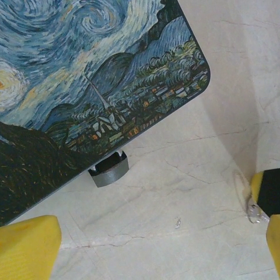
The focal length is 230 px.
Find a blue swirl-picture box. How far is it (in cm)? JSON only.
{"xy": [66, 87], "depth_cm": 12.1}
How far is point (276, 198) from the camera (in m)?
0.212
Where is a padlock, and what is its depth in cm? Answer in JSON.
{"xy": [108, 170], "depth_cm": 17.7}
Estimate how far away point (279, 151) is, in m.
0.286
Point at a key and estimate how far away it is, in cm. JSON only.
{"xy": [253, 210], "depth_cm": 27.6}
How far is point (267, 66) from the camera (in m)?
0.270
